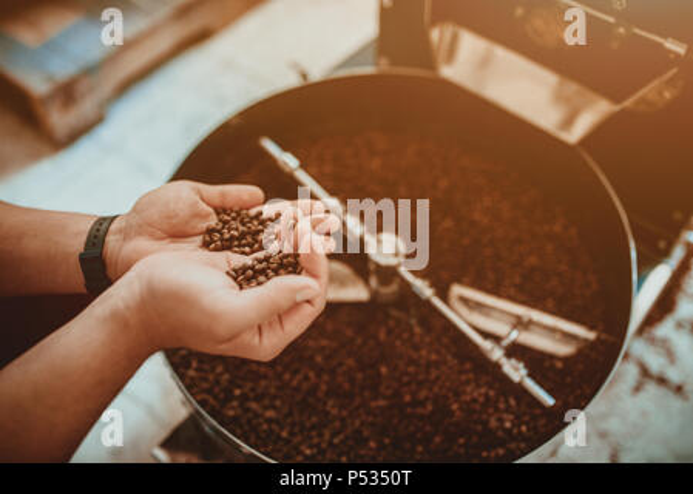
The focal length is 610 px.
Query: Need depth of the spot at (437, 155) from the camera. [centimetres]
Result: 78.5 cm or so.
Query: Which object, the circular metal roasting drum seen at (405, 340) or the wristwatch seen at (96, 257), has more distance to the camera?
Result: The circular metal roasting drum, it's more distant.
